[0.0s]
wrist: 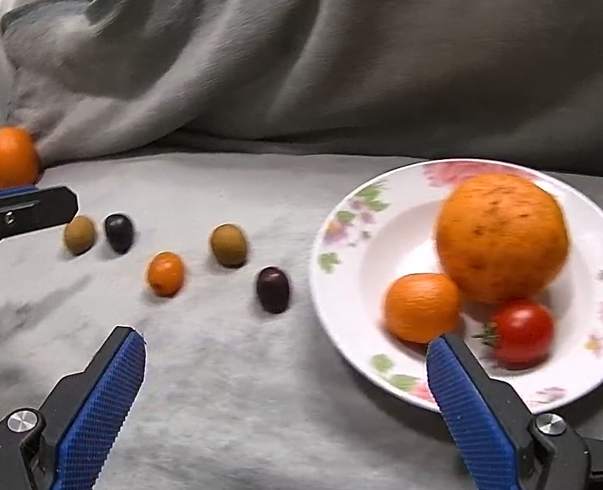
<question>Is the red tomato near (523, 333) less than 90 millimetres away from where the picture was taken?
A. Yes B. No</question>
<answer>B. No</answer>
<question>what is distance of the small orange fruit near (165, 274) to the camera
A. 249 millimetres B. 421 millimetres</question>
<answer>A. 249 millimetres</answer>
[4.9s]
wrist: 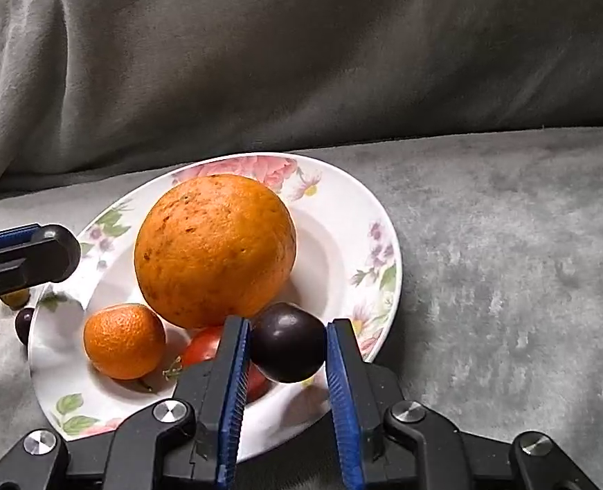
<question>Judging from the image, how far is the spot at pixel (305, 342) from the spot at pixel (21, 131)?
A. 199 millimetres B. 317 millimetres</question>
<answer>B. 317 millimetres</answer>
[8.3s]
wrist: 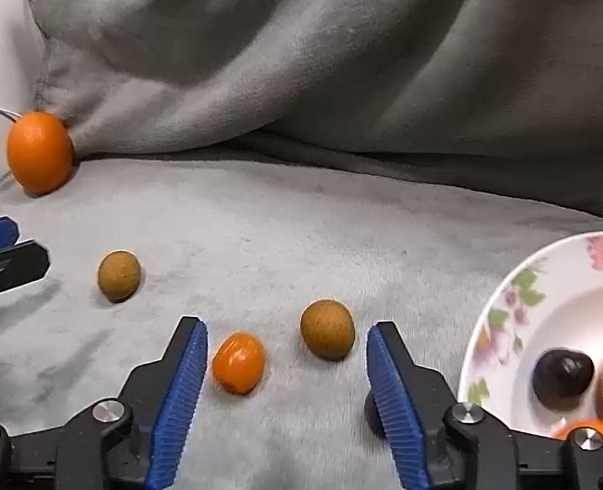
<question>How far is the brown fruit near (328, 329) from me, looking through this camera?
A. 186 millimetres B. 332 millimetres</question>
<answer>A. 186 millimetres</answer>
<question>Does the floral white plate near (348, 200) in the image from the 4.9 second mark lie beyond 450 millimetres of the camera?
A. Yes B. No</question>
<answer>B. No</answer>
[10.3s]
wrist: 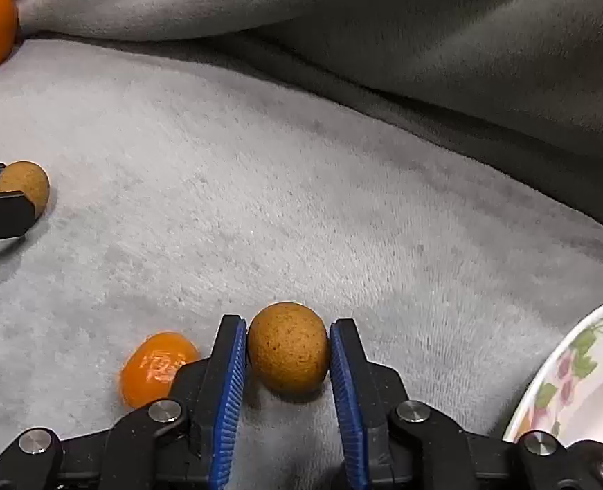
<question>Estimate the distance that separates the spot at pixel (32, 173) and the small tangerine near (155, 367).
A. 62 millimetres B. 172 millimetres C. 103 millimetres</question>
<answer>C. 103 millimetres</answer>
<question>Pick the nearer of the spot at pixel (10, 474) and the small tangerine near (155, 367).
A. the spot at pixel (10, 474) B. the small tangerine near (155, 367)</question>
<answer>A. the spot at pixel (10, 474)</answer>
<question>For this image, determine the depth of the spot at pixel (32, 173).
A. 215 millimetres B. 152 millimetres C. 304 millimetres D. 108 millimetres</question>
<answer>B. 152 millimetres</answer>
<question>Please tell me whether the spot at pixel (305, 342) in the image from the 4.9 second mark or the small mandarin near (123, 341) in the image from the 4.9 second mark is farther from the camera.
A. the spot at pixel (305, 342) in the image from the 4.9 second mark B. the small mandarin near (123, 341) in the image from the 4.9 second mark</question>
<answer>B. the small mandarin near (123, 341) in the image from the 4.9 second mark</answer>
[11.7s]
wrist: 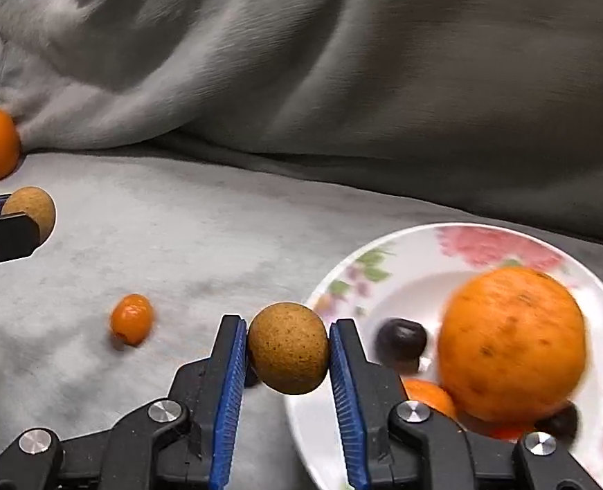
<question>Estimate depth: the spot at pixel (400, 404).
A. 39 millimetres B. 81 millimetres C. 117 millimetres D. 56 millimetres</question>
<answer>B. 81 millimetres</answer>
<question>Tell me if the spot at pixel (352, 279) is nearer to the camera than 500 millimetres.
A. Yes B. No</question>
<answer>A. Yes</answer>
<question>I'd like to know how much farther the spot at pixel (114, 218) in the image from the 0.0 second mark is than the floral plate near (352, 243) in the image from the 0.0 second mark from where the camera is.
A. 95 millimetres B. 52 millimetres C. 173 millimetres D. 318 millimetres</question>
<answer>B. 52 millimetres</answer>
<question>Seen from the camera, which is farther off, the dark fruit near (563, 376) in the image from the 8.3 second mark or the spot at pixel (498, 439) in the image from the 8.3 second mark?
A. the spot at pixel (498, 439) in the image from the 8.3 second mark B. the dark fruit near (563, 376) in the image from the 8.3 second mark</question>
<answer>B. the dark fruit near (563, 376) in the image from the 8.3 second mark</answer>
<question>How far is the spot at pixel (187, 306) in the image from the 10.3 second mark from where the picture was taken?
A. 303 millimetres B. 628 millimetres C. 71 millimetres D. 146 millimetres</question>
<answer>D. 146 millimetres</answer>
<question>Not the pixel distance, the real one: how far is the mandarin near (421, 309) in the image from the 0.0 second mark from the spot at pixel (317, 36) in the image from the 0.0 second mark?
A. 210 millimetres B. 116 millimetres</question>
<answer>A. 210 millimetres</answer>
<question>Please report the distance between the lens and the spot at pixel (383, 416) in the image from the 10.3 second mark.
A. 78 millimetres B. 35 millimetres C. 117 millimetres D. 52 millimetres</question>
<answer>A. 78 millimetres</answer>
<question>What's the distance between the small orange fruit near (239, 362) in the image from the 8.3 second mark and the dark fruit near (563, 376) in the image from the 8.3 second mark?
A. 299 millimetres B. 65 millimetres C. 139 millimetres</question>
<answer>C. 139 millimetres</answer>
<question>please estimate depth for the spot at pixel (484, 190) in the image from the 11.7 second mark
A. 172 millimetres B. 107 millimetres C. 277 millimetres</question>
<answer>C. 277 millimetres</answer>
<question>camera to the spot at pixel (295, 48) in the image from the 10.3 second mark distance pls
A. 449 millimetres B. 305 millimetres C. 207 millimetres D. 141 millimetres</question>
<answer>C. 207 millimetres</answer>
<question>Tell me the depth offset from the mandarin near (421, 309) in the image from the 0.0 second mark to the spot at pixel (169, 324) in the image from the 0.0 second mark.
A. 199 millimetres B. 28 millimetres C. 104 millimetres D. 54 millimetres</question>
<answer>D. 54 millimetres</answer>
